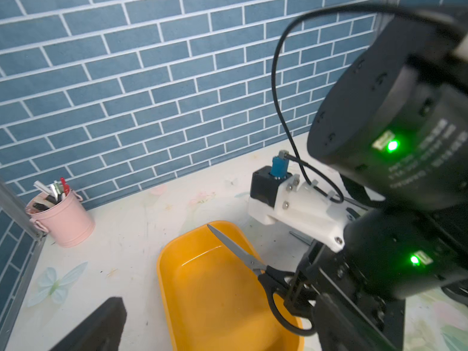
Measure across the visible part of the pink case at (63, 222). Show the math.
Physical size ≈ 10.9 cm
Edges: (55, 205), (74, 245)
Size in pixels = sqrt((74 - 55)^2 + (245 - 205)^2) = 44 px
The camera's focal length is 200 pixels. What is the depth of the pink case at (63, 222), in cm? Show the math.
Distance from the camera = focal length * physical size / size in pixels = 200 * 10.9 / 44 = 49.5 cm
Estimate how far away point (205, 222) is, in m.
0.49
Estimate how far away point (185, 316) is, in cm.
33.9
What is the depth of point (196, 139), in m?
0.66
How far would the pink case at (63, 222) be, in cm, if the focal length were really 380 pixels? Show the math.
Distance from the camera = focal length * physical size / size in pixels = 380 * 10.9 / 44 = 94.1 cm
